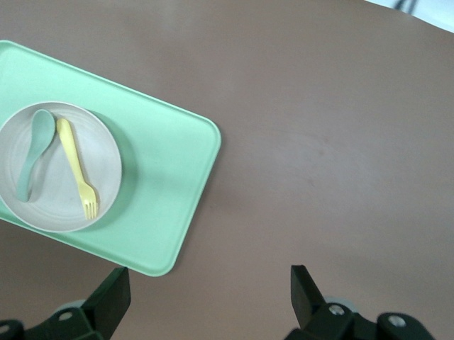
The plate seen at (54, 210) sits 380 mm from the gripper's fingertips.
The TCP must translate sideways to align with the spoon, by 263 mm to the left.
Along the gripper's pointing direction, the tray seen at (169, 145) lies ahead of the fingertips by 272 mm.
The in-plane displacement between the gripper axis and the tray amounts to 79 mm to the left and 69 mm up.
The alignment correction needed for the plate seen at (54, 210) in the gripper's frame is 265 mm to the left and 35 mm down.
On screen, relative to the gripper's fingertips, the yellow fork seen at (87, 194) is higher.
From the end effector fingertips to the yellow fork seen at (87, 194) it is 337 mm.
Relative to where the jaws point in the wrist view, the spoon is 104 mm up.
